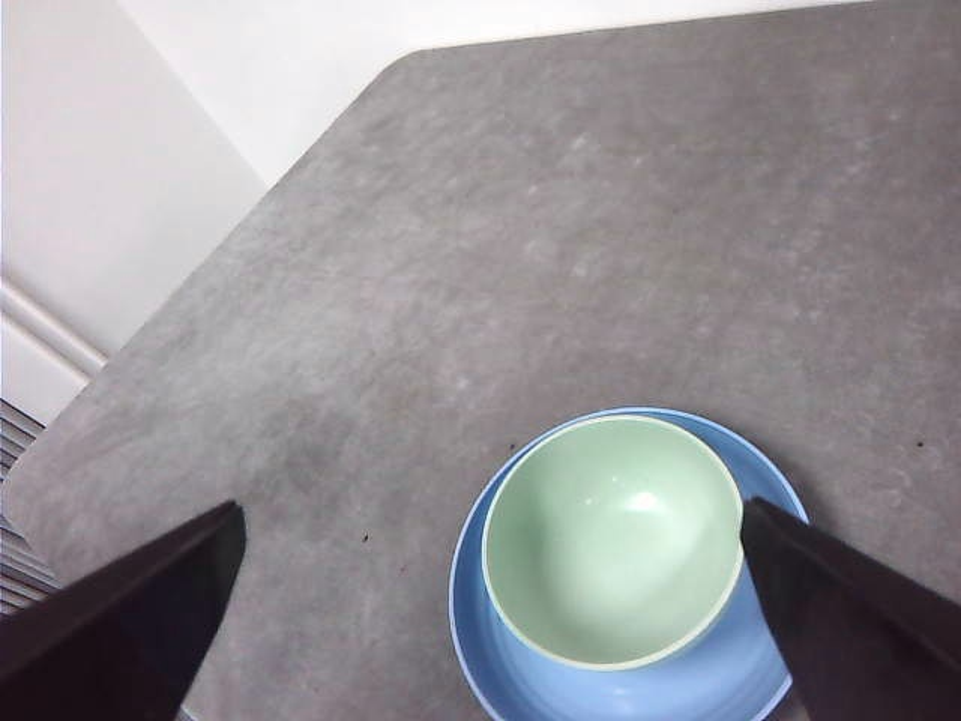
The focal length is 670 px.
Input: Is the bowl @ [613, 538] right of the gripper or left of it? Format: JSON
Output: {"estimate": "right"}
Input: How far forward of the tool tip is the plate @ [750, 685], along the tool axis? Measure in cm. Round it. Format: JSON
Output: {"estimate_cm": 14}
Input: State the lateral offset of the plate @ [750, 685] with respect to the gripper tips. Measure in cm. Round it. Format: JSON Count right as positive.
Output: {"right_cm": 12}
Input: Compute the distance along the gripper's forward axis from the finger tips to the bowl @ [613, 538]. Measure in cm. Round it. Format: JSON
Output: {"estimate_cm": 23}
